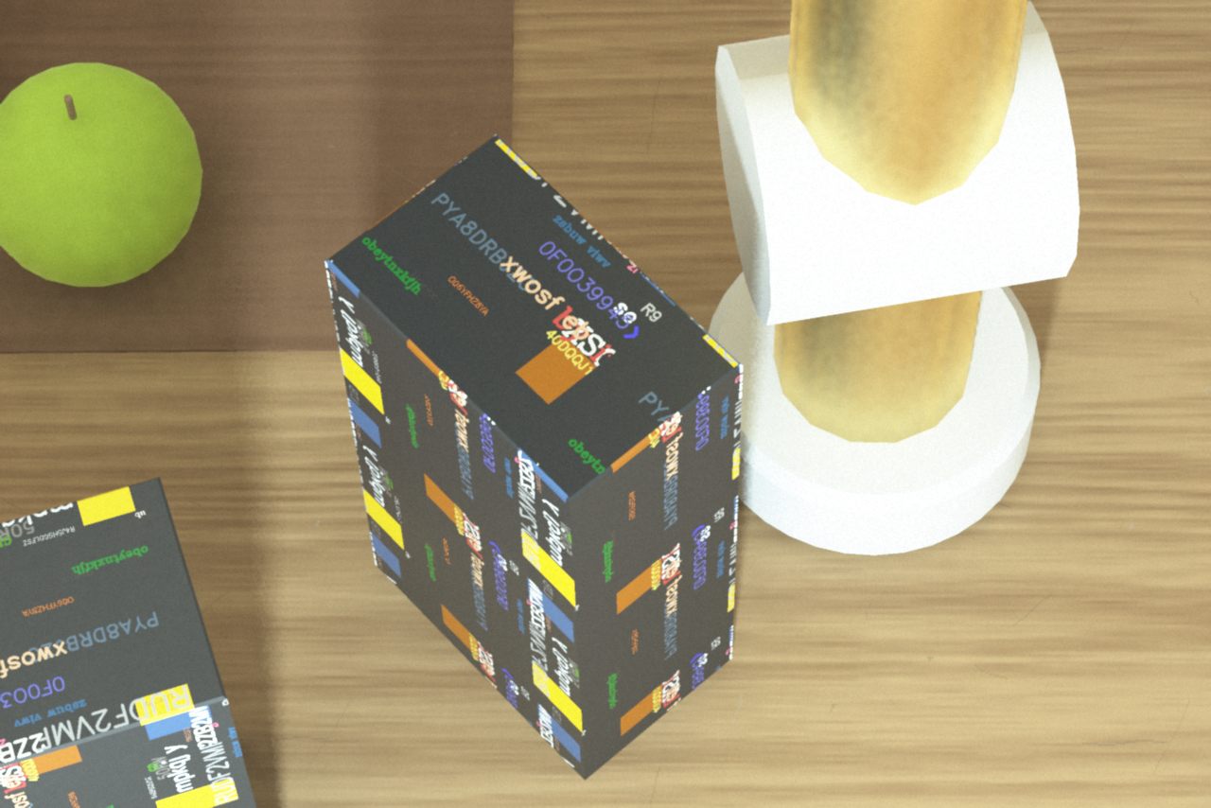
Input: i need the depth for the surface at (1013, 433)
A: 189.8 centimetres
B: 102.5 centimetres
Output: B
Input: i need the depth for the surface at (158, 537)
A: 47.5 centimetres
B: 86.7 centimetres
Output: B
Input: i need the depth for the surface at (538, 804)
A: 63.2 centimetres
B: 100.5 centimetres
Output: B
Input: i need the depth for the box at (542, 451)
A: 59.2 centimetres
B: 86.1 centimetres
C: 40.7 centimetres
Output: B
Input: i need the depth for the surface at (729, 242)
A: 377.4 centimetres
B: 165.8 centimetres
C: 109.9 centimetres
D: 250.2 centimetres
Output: C
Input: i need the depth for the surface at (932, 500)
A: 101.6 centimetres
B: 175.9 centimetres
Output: A
